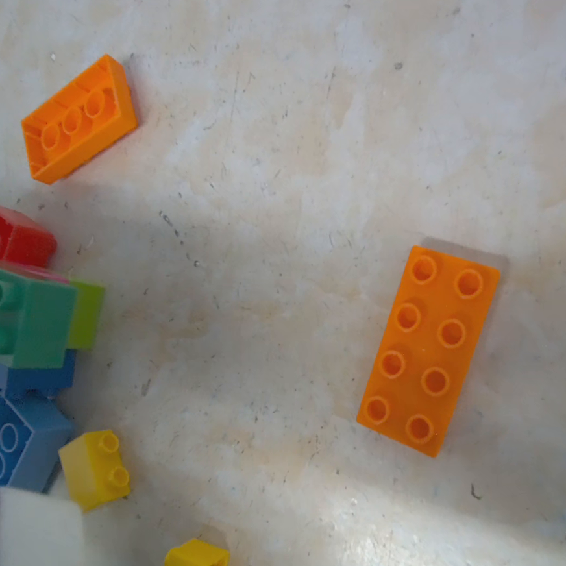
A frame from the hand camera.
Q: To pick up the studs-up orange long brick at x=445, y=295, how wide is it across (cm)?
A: 3.0 cm.
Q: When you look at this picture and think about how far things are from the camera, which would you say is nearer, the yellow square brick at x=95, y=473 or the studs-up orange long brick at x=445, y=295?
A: The studs-up orange long brick.
